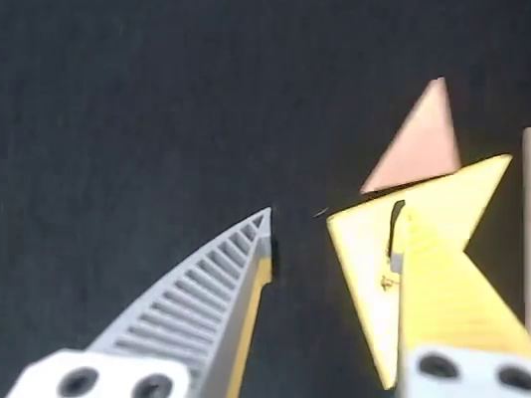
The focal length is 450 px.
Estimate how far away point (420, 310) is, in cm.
9.1
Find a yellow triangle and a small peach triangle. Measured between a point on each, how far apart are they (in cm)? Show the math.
Yellow triangle: at (452, 201), depth ≈ 16.3 cm
Small peach triangle: at (422, 153), depth ≈ 16.8 cm
Difference across the image ≈ 2.0 cm
Depth difference = 16.8 - 16.3 = 0.5 cm
Total distance = √(difference across the image² + depth difference²) = √(2.0² + 0.5²) = 2.1 cm
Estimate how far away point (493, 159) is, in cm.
16.7
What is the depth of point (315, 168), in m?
0.168
